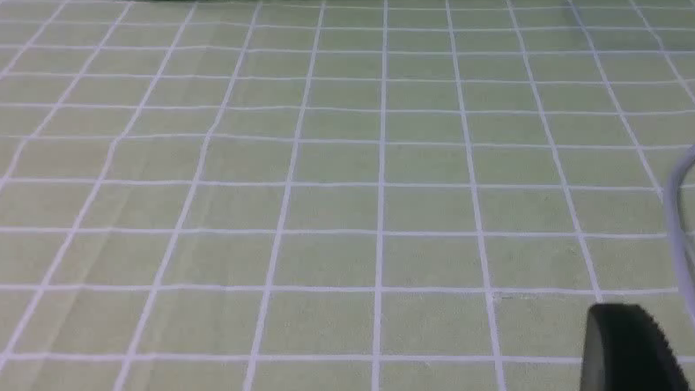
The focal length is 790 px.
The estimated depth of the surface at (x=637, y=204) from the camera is 0.387 meters.
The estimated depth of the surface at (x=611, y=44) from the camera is 0.534 meters.
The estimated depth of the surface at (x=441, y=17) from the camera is 0.581 meters.
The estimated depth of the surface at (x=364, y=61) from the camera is 0.525 meters.
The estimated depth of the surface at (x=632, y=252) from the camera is 0.357 meters.
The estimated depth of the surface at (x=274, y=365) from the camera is 0.315 meters.
